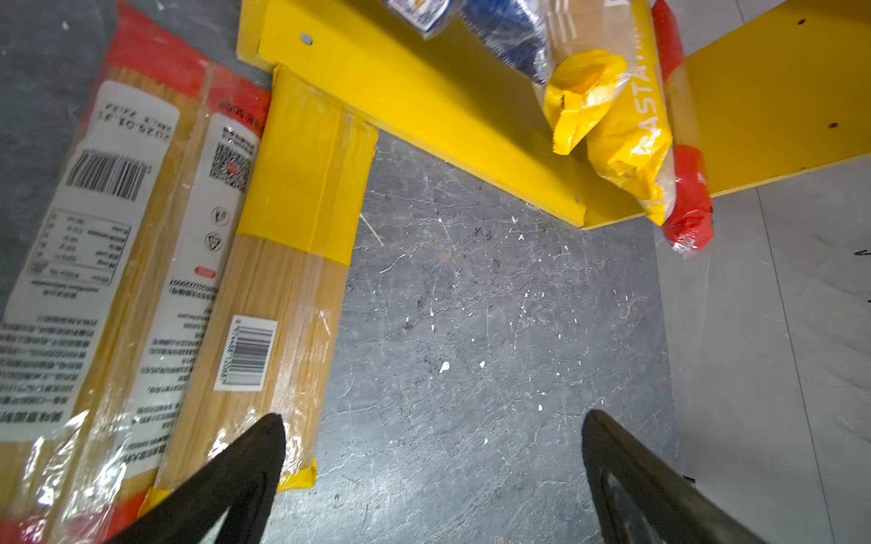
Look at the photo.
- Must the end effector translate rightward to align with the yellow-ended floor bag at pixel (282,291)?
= no
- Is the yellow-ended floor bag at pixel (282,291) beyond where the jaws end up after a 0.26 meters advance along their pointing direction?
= no
